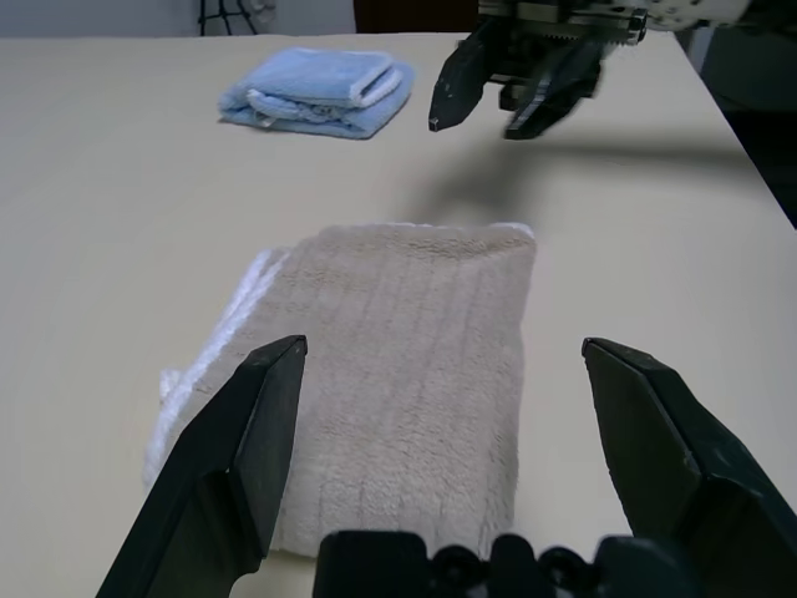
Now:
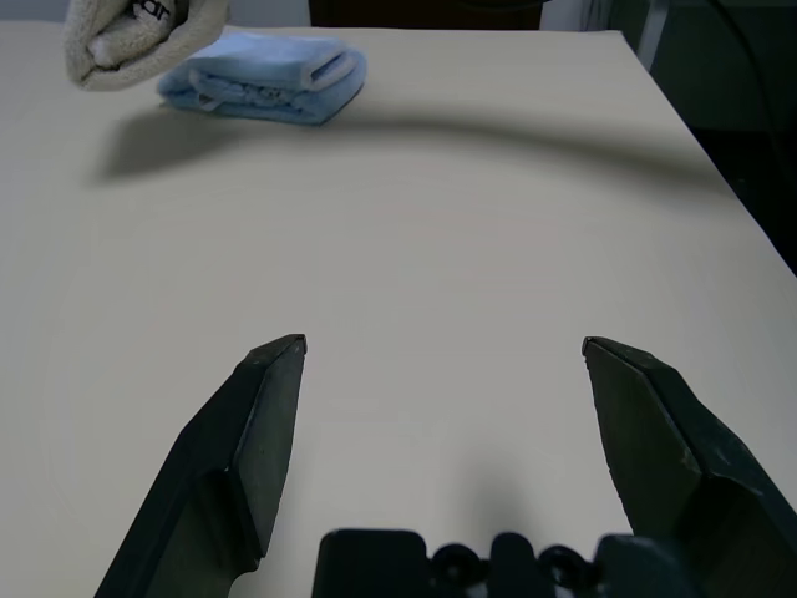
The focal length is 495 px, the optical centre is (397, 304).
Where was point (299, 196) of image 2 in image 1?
[349, 213]
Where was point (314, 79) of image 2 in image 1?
[363, 95]
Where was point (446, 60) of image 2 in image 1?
hidden
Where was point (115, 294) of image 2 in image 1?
[185, 309]
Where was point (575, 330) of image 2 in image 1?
hidden
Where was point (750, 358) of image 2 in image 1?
out of view
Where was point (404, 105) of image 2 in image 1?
hidden
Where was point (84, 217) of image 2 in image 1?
[155, 233]
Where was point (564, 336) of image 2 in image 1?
hidden
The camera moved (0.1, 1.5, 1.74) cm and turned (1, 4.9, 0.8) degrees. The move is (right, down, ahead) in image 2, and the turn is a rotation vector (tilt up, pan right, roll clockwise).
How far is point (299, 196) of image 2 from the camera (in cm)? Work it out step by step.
Match in image 1: (349, 213)
Lens distortion: small
With the camera's turn undone = (349, 213) rotated by (-1, -4.9, -0.8) degrees = (305, 222)
Disparity in y = 222 - 196 = 26 px
Pixels from centre = 222 - 304 = -82 px
Depth = (focal length * move down - pixels from centre * move ahead) / disparity = (495 * 1.5 - (-82) * 1.74) / 26 = (742.5 - (-142.68)) / 26 = 885.18 / 26 = 34.0 cm
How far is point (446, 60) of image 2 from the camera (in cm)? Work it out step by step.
Match in image 1: hidden, so can't triangulate
Depth by eye: about 56.8 cm
